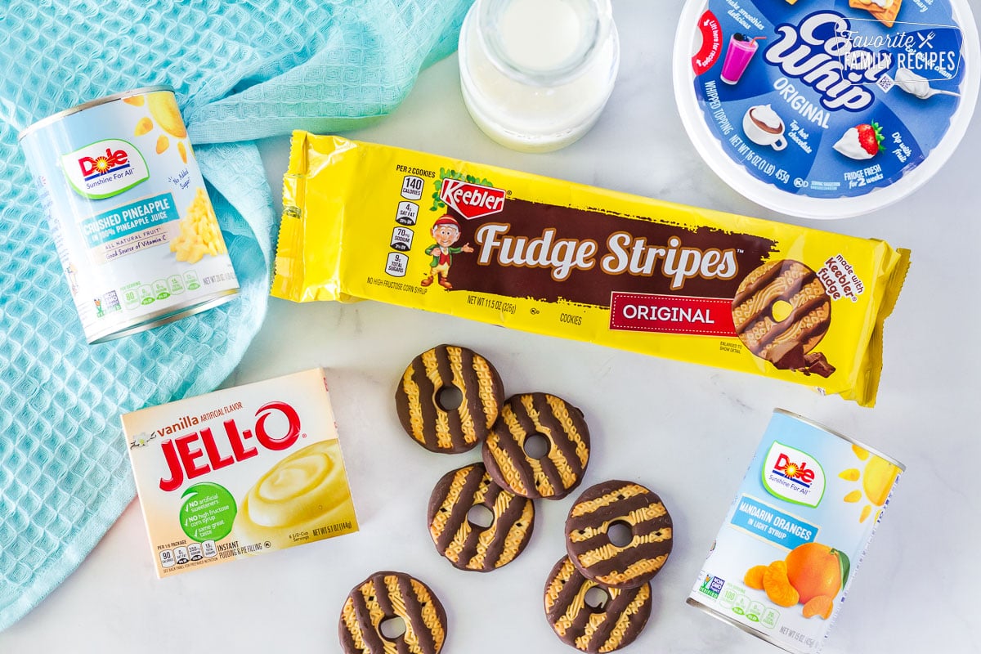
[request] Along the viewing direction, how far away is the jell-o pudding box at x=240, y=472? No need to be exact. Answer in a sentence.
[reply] The jell-o pudding box at x=240, y=472 is at a depth of 22 in.
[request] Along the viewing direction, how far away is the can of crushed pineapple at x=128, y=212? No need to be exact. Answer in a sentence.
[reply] The can of crushed pineapple at x=128, y=212 is at a depth of 20 in.
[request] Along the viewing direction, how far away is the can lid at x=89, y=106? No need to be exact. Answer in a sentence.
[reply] The can lid at x=89, y=106 is at a depth of 20 in.
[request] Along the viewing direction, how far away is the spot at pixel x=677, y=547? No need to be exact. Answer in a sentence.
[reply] The spot at pixel x=677, y=547 is at a depth of 23 in.
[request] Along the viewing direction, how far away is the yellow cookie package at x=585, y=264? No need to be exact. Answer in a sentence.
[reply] The yellow cookie package at x=585, y=264 is at a depth of 22 in.
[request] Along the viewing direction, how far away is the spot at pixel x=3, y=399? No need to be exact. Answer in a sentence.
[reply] The spot at pixel x=3, y=399 is at a depth of 22 in.
